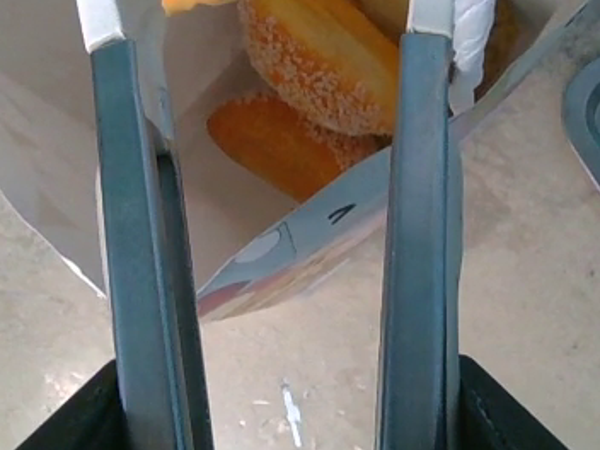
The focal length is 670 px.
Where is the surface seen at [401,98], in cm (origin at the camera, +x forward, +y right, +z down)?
(9.1, 1.4, -1.7)

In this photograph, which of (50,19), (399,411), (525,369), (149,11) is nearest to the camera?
(399,411)

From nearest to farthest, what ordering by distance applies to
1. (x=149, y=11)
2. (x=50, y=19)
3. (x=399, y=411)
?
(x=399, y=411) < (x=149, y=11) < (x=50, y=19)

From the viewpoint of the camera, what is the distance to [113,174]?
0.088 meters

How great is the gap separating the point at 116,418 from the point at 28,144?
0.129 m

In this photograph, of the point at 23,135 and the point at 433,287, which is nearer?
the point at 433,287

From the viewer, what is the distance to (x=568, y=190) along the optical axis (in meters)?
0.376

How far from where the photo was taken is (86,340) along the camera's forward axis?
40.0cm

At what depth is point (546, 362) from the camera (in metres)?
0.372

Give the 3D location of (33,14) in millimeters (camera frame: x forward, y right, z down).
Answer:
(180, -75, -59)

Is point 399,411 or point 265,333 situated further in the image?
point 265,333

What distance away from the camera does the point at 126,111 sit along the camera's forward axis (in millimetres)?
91

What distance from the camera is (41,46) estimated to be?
18.3 cm

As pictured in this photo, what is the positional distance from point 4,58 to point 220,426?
0.266 metres

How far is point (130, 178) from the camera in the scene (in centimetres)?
8.8

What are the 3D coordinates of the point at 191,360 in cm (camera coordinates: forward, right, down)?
(8.7, -1.4, 1.7)

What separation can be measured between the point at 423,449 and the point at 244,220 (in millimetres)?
299

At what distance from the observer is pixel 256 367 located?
0.389m

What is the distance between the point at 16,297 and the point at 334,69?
0.829 feet

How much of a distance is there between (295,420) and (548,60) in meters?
0.250

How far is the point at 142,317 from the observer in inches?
3.29

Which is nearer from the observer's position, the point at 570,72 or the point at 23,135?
the point at 23,135
